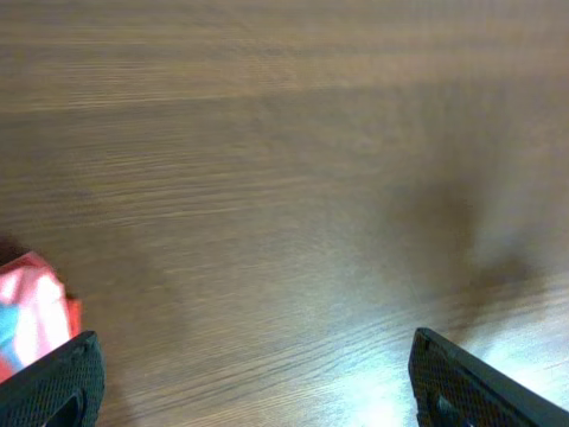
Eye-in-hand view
Need the closer of the spot at (362, 152) and the spot at (61, 253) to the camera.
Answer: The spot at (61, 253)
What is the Euclidean distance between the spot at (190, 314) and the spot at (61, 253) in centimeters?
Answer: 11.9 cm
What's the depth of the spot at (288, 244) in this frame in centimeters?
Answer: 36.9 cm
Is the spot at (304, 83) less than 17 cm from the camera?
Answer: No
What is the Euclidean distance between the spot at (288, 244) and the spot at (362, 152) in centimeters?
Answer: 12.3 cm
Looking at this photo, what's the depth of the spot at (365, 342) in centimeters?
Answer: 39.2 cm
